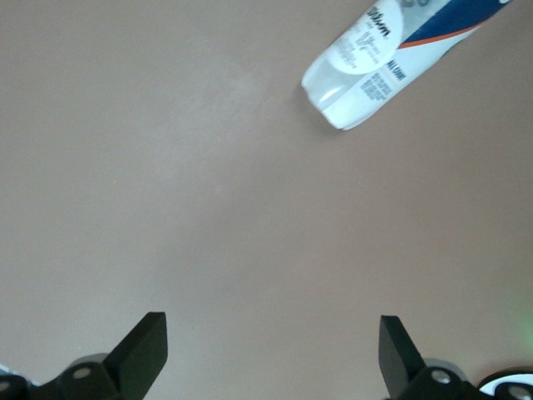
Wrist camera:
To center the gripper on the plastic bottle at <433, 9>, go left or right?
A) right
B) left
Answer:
A)
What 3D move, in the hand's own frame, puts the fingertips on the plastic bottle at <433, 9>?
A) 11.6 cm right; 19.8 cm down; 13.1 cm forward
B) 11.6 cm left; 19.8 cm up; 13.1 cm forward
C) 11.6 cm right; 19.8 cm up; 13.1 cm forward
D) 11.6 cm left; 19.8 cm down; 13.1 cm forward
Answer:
C)
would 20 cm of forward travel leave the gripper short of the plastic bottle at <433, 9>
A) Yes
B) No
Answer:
B)
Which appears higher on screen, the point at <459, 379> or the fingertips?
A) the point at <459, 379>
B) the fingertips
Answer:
B)
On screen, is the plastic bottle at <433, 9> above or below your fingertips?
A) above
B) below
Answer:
A)
